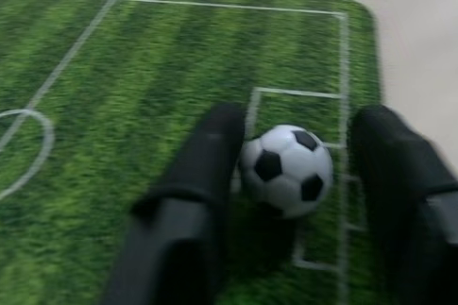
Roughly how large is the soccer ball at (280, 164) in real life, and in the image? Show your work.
Real span ≈ 2.7 cm
Endpoints: (247, 142), (325, 194)
Apparent span = √((325 - 247)² + (194 - 142)²) = 94 px
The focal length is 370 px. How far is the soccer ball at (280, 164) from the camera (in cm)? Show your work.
Distance from the camera = focal length · real span / apparent span = 370 · 2.7 / 94 = 10.6 cm
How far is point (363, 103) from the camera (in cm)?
13.1
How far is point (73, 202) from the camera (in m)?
0.109
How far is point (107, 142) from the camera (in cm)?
12.4
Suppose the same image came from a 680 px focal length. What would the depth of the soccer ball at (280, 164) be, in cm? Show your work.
Distance from the camera = focal length · real span / apparent span = 680 · 2.7 / 94 = 19.5 cm
